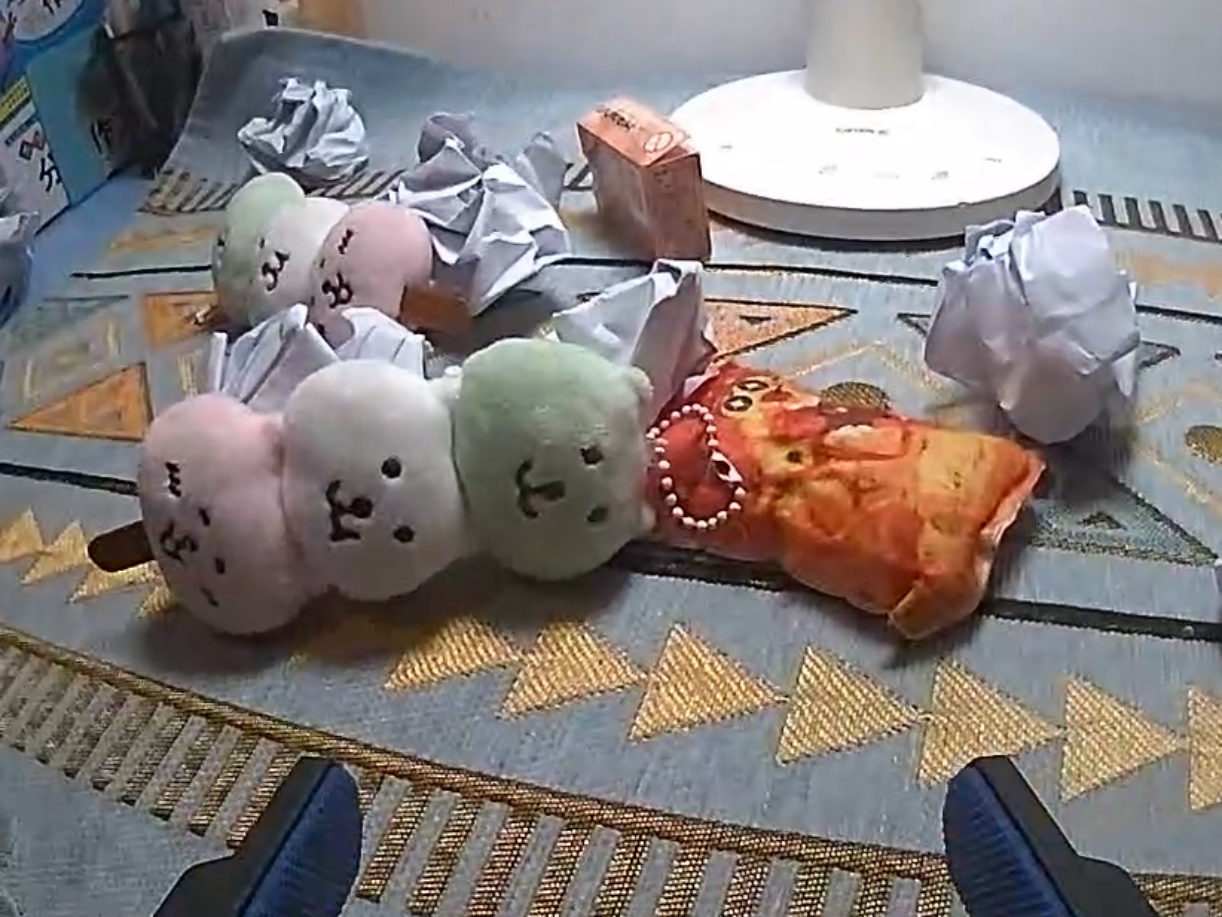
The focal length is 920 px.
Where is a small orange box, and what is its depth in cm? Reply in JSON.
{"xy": [648, 174], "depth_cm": 25.9}
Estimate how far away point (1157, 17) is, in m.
0.32
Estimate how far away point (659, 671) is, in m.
0.17
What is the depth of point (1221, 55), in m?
0.32
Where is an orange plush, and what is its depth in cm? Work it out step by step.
Location: (879, 510)
Edge pixels: (795, 577), (864, 409)
Apparent size = sqrt((864 - 795)^2 + (577 - 409)^2) = 182 px
Actual size ≈ 3.7 cm
Distance from the camera = focal length * actual size / apparent size = 920 * 3.7 / 182 = 18.7 cm
